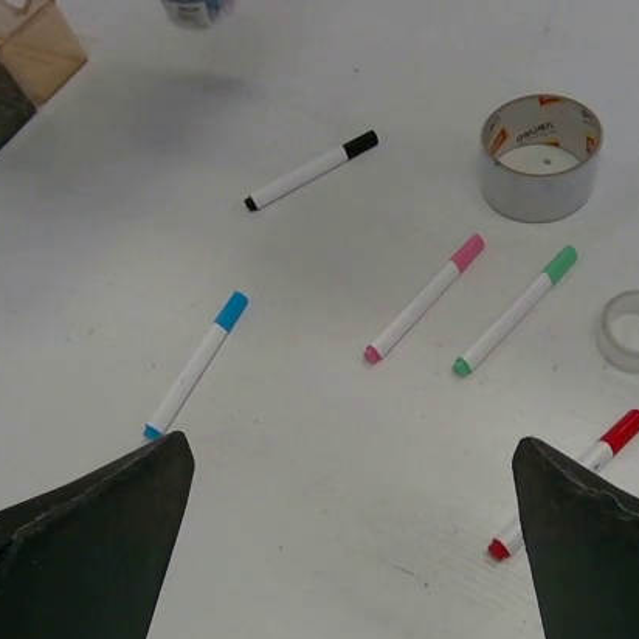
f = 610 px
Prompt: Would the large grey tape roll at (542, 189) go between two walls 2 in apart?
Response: no

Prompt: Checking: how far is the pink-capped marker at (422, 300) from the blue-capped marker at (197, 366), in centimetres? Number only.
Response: 16.6

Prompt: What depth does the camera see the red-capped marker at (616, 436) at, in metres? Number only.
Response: 0.356

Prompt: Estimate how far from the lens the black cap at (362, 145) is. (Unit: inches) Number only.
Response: 19.7

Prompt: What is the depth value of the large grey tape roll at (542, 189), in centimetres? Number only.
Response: 41.5

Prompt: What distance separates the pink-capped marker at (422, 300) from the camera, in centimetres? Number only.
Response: 42.1

